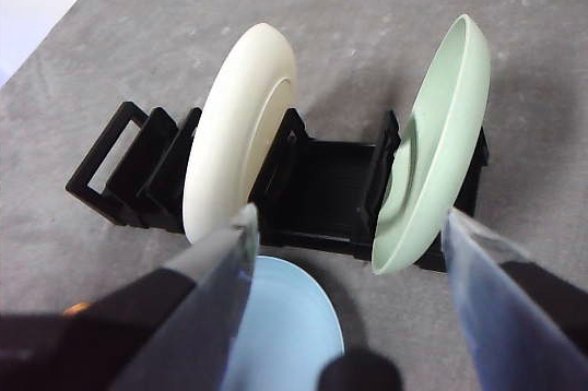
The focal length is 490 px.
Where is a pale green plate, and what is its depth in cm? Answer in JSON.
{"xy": [442, 133], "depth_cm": 27.7}
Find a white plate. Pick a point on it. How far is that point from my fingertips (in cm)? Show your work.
Where the fingertips would meet: pixel (351, 222), depth ≈ 13.4 cm
White plate: pixel (251, 93), depth ≈ 35.4 cm
Ahead = object depth - fingertip depth = 35.4 - 13.4 = 22.0 cm
Right of the fingertips ≈ -7.2 cm
Down from the fingertips ≈ -5.0 cm
Total distance = √(ahead² + right² + down²) = √(22.0² + (-7.2)² + (-5.0)²) = 23.7 cm
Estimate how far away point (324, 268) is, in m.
0.44
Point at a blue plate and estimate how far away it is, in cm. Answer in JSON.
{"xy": [291, 336], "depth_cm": 40.6}
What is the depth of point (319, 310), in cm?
40.6
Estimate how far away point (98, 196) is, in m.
0.53
